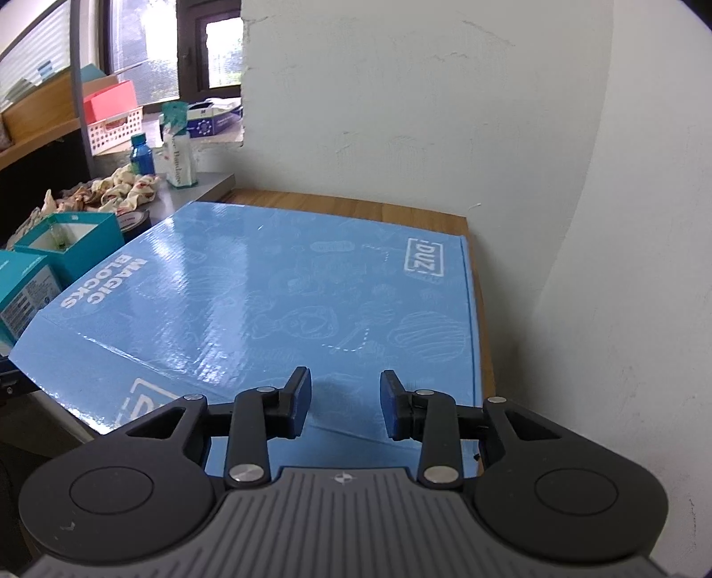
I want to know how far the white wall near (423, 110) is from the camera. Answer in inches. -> roughly 16.6 in
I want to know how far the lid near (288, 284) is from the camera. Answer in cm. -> roughly 25.4 cm
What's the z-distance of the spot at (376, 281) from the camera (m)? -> roughly 0.261 m
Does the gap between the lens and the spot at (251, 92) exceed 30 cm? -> yep
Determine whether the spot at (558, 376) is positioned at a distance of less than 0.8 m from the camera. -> yep
